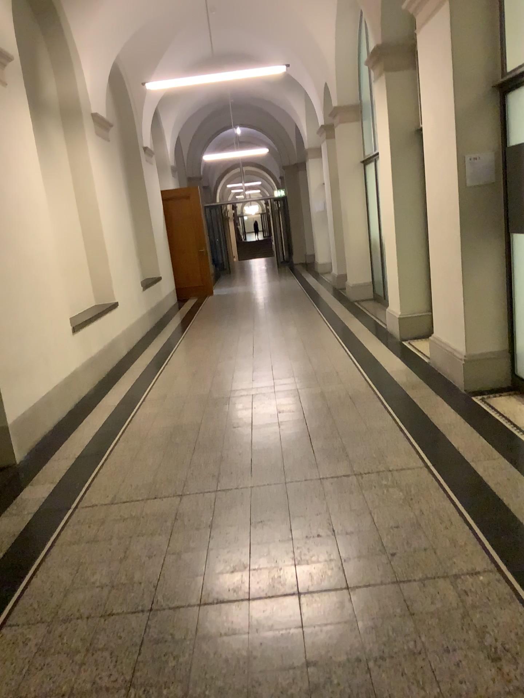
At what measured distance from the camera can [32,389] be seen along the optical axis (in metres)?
4.52

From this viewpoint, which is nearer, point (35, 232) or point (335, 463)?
point (335, 463)

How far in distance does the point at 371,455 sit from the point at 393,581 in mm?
1263

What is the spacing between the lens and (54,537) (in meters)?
2.99

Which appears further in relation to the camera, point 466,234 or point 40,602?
point 466,234

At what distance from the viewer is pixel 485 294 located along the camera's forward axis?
4.39 meters

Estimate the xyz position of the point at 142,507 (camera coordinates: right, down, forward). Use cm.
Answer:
(-67, 89, 323)

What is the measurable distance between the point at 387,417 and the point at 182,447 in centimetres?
147

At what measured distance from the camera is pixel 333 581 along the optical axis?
239cm

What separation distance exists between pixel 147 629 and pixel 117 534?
0.80 m

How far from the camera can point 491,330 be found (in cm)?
446

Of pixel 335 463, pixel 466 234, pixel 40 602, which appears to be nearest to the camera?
pixel 40 602

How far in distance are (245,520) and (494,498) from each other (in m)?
1.23

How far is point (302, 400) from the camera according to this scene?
187 inches

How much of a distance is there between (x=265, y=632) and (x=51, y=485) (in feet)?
6.64

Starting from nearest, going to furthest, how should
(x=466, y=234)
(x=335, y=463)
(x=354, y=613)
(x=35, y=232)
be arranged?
(x=354, y=613) < (x=335, y=463) < (x=466, y=234) < (x=35, y=232)

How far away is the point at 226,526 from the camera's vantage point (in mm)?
2924

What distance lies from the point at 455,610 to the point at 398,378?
293 cm

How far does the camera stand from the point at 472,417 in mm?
3969

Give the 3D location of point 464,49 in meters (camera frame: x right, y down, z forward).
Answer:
(1.38, -2.05, 4.00)

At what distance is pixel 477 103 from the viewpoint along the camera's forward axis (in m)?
4.09

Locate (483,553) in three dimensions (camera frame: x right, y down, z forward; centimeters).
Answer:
(93, 87, 245)
